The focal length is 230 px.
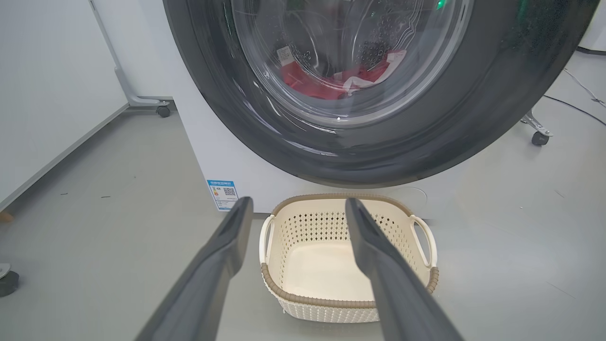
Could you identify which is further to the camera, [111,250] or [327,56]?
[111,250]

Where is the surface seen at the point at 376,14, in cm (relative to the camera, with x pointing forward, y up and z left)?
(34.9, 26.2, -11.2)

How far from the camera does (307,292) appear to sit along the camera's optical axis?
46.5 centimetres

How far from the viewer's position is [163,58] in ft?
1.179

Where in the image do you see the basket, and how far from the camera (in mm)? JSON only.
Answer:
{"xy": [348, 303], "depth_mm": 314}

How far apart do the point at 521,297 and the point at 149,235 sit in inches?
33.80

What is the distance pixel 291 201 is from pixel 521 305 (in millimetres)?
507

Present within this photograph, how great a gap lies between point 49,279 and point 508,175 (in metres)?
1.307

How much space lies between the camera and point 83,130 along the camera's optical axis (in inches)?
32.79

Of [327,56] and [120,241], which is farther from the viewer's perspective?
[120,241]

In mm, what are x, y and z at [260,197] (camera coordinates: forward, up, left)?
(552, -35, 105)

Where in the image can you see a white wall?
(48, 85)

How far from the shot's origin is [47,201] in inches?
26.81

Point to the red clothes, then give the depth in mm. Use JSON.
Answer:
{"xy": [312, 87], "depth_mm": 418}

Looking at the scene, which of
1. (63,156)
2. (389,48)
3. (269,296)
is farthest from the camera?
(63,156)

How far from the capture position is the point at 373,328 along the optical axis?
417 millimetres

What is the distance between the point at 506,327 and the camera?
1.350ft

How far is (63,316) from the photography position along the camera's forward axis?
1.405 feet

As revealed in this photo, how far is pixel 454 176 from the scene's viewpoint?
1.560 ft

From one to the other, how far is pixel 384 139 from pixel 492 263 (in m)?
0.413
